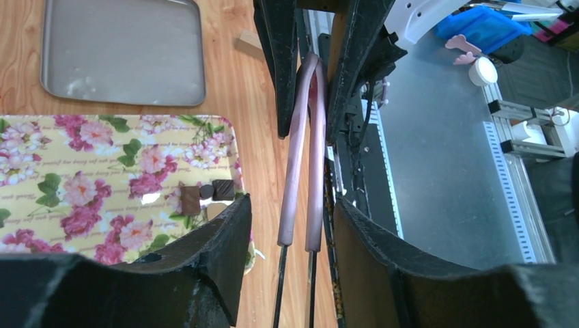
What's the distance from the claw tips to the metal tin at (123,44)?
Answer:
0.378 m
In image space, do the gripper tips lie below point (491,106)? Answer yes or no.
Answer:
Yes
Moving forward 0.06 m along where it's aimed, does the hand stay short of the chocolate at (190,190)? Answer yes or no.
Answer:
Yes
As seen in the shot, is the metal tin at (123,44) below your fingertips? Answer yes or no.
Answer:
No
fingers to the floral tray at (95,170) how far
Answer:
0.289 m
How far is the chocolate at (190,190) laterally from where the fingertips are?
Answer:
0.129 m left
